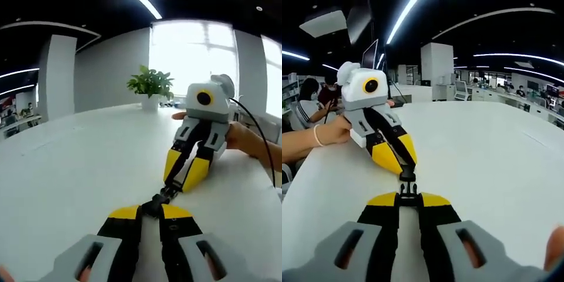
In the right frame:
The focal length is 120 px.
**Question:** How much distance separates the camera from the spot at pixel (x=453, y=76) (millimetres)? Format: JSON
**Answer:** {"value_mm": 3435}

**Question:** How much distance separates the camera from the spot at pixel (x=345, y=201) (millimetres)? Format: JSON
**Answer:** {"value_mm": 115}

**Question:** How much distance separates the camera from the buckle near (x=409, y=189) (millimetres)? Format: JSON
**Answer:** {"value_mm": 135}

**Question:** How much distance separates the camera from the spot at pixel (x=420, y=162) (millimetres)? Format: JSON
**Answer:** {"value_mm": 196}

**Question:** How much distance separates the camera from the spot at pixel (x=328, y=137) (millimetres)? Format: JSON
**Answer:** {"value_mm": 209}

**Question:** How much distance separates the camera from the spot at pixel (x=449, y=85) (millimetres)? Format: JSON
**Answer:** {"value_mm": 3377}

